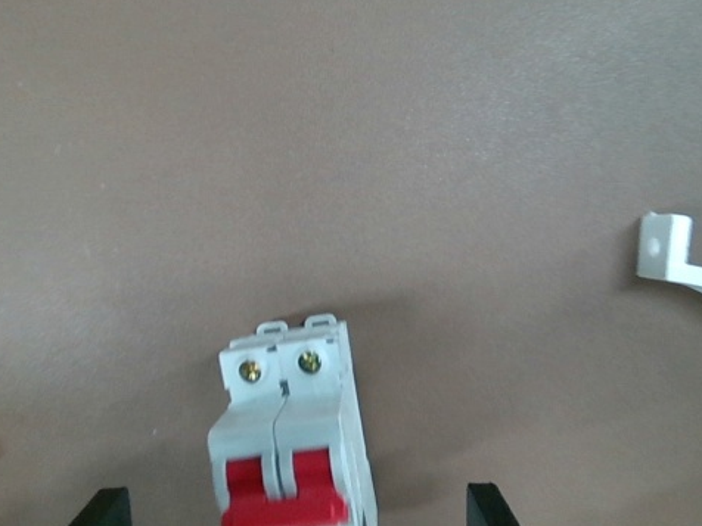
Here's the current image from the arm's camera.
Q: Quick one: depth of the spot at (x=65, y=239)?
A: Approx. 20.4cm.
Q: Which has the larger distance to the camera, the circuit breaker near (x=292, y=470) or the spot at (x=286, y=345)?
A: The spot at (x=286, y=345).
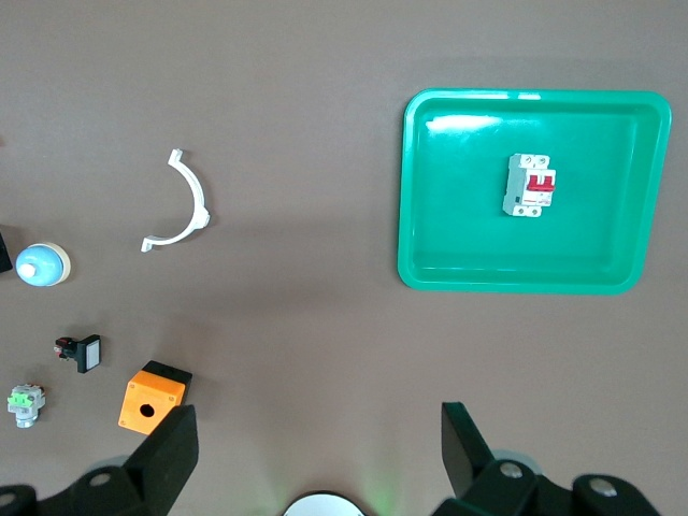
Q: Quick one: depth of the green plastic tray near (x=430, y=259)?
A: Approx. 59.1cm.
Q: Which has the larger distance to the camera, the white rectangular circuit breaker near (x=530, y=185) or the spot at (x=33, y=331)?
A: The spot at (x=33, y=331).
